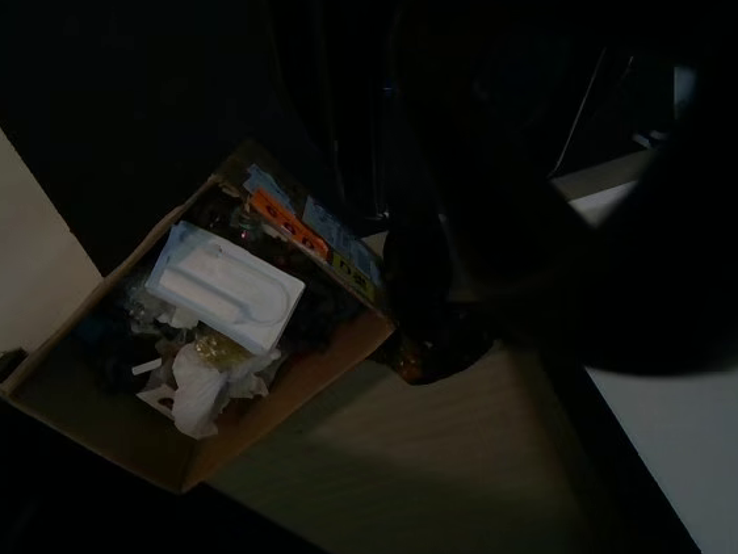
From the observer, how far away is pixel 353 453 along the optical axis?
35.88 inches

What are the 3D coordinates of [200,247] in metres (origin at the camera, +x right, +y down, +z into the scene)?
(-0.193, -0.034, 0.607)

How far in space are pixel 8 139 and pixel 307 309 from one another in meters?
0.422

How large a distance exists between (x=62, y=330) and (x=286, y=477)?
489mm

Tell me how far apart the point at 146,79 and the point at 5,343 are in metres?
0.467

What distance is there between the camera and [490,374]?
0.835 m

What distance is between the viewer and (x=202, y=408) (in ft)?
2.223

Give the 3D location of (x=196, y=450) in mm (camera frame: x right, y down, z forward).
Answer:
(-252, 255, 775)

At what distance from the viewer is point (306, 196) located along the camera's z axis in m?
0.674

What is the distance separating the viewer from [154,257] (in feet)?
2.020

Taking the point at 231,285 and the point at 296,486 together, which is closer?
the point at 231,285

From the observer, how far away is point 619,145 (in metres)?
0.672

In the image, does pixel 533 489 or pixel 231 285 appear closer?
pixel 231 285

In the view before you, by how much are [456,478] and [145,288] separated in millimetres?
637

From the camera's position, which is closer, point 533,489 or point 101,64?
point 101,64

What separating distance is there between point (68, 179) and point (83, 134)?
0.065 m

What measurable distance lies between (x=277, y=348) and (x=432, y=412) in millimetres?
317

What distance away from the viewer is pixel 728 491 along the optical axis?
294 mm

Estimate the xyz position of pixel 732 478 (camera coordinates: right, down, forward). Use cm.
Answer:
(21.3, 11.9, 29.9)

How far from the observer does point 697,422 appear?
0.337 meters

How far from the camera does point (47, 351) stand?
0.629 metres
